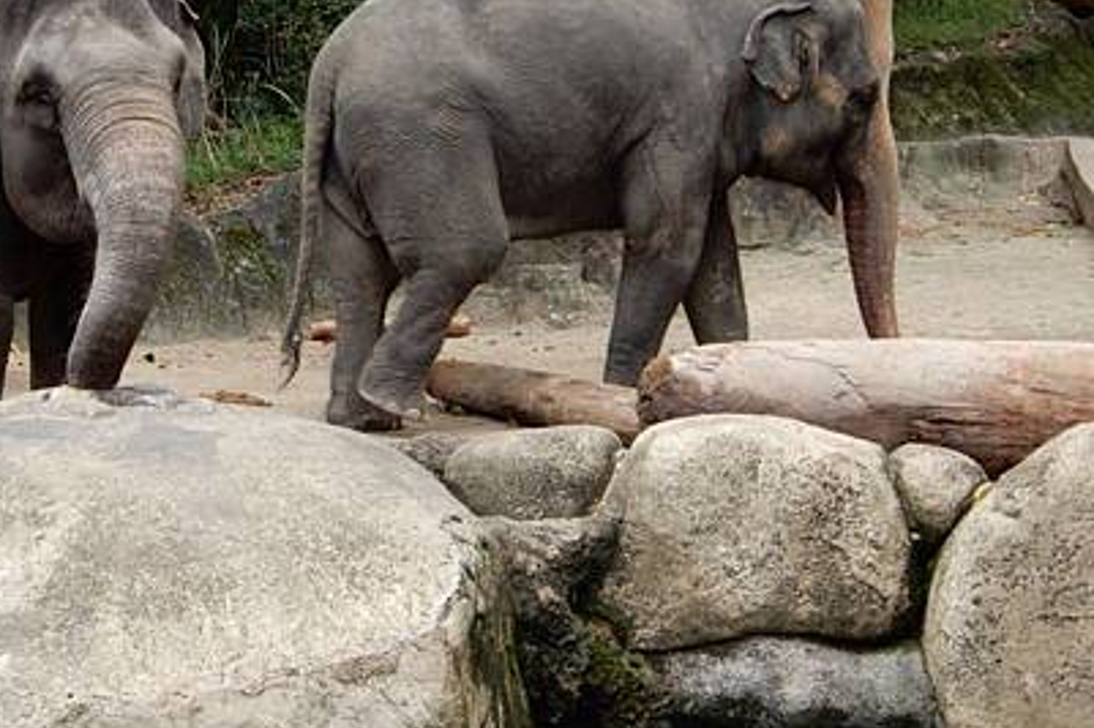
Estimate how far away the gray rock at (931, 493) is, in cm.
1017.4
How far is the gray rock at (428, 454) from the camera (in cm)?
1111.3
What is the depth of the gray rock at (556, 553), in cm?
1012.9
